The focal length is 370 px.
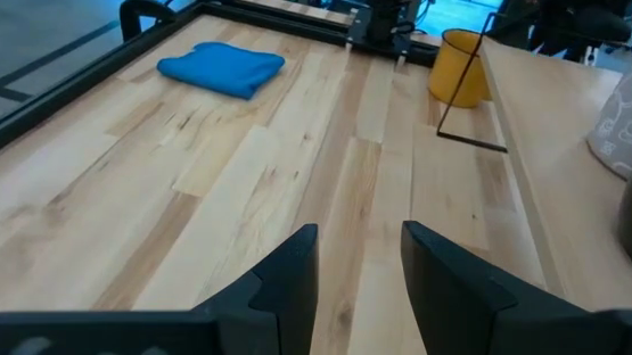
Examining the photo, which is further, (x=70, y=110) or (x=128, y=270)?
(x=70, y=110)

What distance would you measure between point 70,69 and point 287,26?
5.970ft

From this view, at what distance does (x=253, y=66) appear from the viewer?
0.592m

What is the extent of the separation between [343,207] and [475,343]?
0.351 meters

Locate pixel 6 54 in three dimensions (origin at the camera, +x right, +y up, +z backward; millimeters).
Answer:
(-1695, 677, -2037)

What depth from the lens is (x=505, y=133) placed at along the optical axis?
313mm

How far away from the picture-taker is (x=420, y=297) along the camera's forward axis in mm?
89

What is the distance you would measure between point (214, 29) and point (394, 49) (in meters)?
0.350

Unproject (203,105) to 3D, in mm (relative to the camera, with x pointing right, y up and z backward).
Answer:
(-157, 101, -517)

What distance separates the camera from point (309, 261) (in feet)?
0.271

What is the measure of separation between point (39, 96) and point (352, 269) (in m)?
0.424

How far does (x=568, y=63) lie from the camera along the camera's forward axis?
1.452ft

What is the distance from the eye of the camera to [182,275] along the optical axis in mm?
325

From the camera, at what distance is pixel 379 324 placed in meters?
0.319

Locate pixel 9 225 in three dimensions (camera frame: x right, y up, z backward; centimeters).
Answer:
(-27.4, -4.3, -33.4)

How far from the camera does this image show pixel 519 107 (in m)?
0.334

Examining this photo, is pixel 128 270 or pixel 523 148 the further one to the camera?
pixel 128 270

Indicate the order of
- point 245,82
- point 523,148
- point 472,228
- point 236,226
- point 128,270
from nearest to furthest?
point 523,148 → point 128,270 → point 236,226 → point 472,228 → point 245,82

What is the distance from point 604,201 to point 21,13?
10.481ft

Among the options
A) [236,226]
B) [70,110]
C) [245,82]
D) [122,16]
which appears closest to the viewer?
[236,226]

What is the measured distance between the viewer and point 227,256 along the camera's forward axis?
0.345 metres

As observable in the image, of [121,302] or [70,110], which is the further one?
[70,110]

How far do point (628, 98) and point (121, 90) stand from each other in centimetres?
56.0
